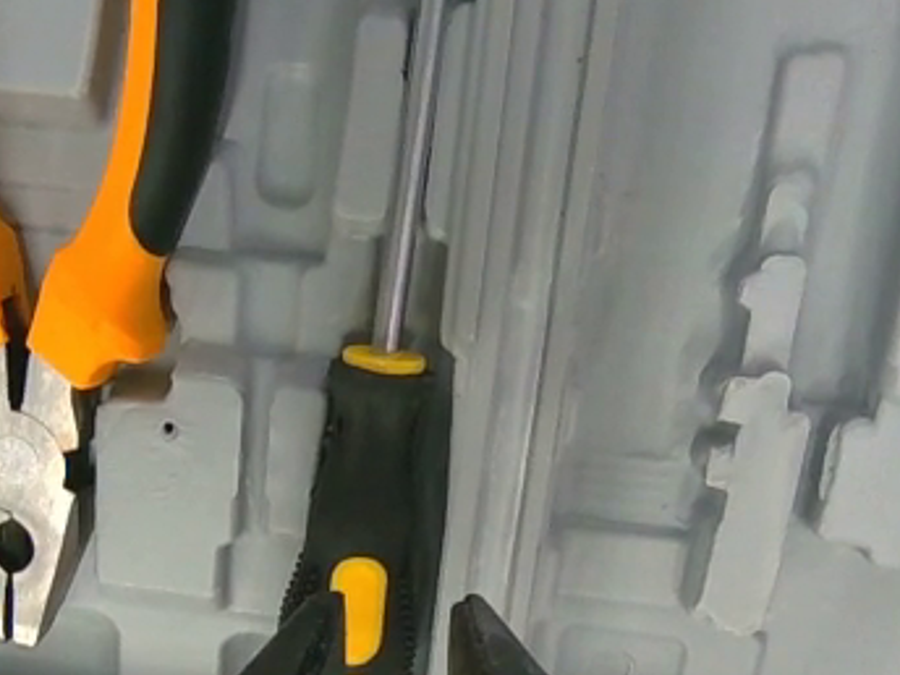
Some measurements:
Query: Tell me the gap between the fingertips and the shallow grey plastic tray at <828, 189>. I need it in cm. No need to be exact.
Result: Approximately 11 cm.
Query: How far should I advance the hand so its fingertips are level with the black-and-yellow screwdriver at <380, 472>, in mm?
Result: Approximately 36 mm.
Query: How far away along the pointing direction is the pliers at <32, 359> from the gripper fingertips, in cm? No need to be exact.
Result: Approximately 5 cm.
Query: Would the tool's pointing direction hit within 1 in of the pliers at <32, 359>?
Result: Nope.
